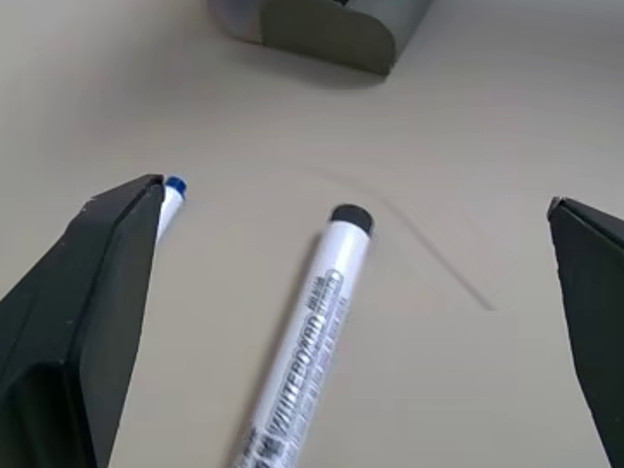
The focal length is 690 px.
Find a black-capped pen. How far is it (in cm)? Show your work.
Pixel: (306, 354)
Edge pixels: (280, 340), (330, 359)
Apparent span = √((330 - 280)² + (359 - 340)²) = 53 px
Real span ≈ 1.5 cm
Distance from the camera = focal length × real span / apparent span = 690 × 1.5 / 53 = 19.5 cm
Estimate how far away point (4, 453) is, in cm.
7.3
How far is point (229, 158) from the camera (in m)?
0.26
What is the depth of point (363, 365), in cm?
19.8
